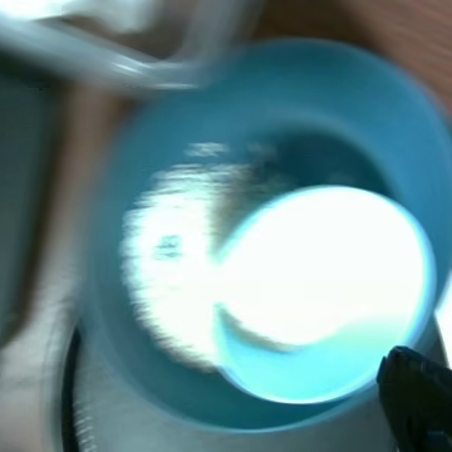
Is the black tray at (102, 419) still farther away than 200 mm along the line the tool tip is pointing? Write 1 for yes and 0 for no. 0
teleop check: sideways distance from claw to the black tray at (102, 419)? Left 2.1 in.
